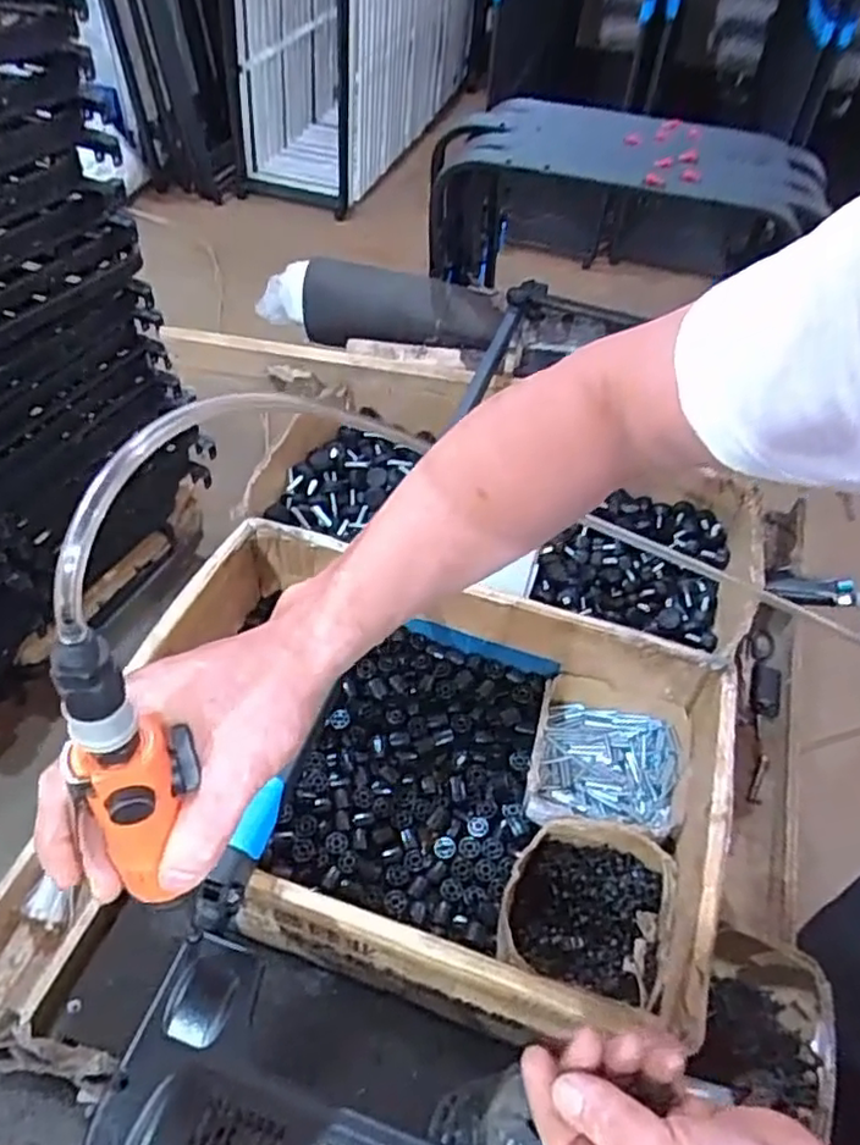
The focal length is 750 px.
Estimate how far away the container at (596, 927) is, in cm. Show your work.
Endpoints: (620, 826), (594, 995)
Real size ≈ 15.6 cm
Size in pixels = √((620 − 594)² + (995 − 826)²) = 171 px
Depth = focal length × real size ÷ size in pixels = 750 × 15.6 ÷ 171 = 68.4 cm
